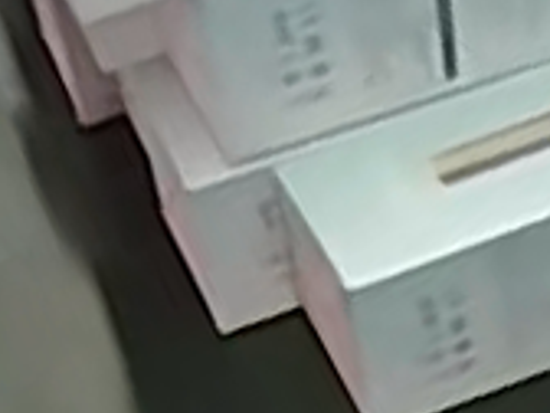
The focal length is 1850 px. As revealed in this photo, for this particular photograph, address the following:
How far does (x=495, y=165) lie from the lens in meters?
0.520

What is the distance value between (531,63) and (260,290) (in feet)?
0.344

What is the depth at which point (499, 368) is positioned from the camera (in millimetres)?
524

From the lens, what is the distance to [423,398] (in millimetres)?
522

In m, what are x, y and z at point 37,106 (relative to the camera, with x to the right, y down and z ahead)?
(-0.086, -0.036, 0.690)

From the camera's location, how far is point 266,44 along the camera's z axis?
0.508 metres

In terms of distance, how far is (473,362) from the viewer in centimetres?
51.9

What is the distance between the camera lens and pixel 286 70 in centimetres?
51.5

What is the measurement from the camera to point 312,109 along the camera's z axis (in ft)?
1.725

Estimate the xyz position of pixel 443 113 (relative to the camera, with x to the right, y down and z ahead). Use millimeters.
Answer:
(49, -27, 539)

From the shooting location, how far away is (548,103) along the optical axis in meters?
0.538

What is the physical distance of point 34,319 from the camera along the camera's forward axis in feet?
1.950

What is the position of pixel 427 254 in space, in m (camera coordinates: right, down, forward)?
(0.041, 0.013, 0.495)
